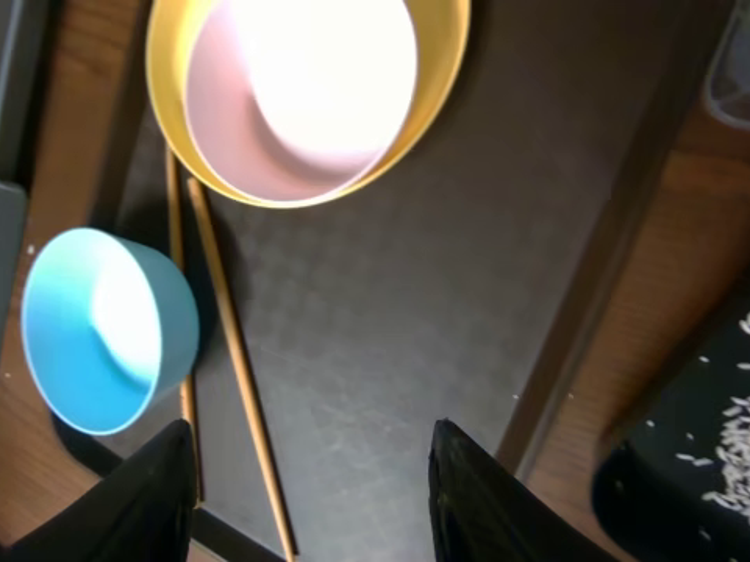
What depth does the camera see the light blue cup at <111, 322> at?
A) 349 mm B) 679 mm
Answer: A) 349 mm
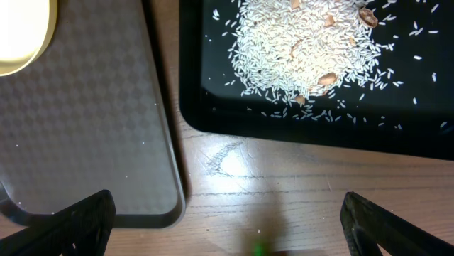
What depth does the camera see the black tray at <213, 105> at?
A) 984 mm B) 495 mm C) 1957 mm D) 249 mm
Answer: D) 249 mm
